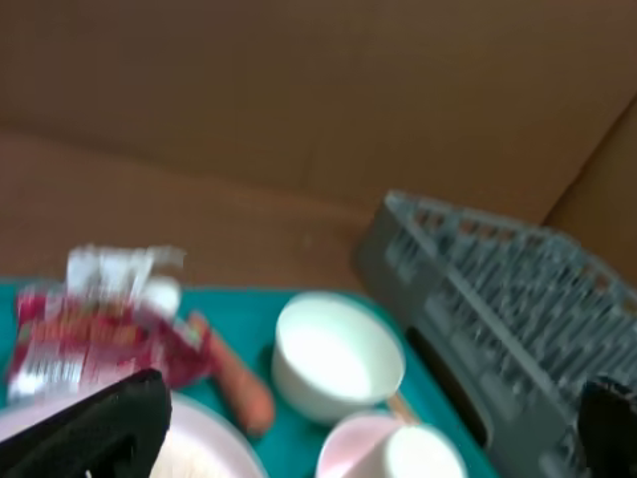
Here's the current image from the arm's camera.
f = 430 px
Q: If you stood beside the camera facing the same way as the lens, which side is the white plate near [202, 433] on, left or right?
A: left
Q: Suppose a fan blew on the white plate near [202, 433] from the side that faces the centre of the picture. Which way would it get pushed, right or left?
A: left
